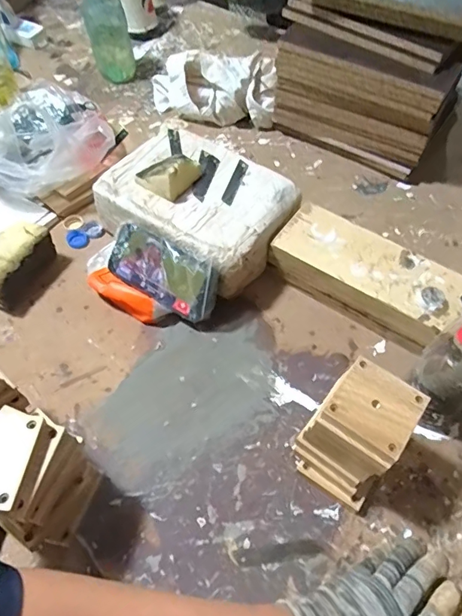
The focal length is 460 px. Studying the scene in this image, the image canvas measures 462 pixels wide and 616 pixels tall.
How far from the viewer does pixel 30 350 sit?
63.6cm

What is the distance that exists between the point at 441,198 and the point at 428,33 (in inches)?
10.56

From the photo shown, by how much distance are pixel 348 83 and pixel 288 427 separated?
22.16 inches

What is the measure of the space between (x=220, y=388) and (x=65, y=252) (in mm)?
345

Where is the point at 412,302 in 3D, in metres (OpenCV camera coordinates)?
(0.245, -0.007, 0.619)

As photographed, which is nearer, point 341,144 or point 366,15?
point 366,15

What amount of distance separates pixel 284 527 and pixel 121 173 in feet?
1.759

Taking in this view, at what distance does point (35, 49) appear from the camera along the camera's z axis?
3.509 ft

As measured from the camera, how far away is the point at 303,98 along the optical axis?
0.824 metres

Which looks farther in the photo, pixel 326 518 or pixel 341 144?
pixel 341 144

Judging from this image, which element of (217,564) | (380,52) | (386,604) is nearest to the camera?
(386,604)

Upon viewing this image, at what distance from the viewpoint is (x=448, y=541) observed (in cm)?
52.4

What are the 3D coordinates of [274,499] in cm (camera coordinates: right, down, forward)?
(5.1, 22.5, 53.8)

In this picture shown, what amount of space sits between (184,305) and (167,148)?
0.273 m

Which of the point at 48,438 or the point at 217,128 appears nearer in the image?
the point at 48,438

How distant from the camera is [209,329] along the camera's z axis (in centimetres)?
67.1

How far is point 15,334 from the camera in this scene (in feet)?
2.131

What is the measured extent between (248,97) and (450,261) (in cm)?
48.3

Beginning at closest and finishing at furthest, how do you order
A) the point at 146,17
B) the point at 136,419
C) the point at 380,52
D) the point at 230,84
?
the point at 136,419 → the point at 380,52 → the point at 230,84 → the point at 146,17

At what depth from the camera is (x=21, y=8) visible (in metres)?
1.135

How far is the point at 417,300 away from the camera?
619 mm

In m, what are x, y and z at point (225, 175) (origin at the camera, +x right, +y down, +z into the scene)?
(-0.008, -0.205, 0.709)

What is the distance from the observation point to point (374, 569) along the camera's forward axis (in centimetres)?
42.3
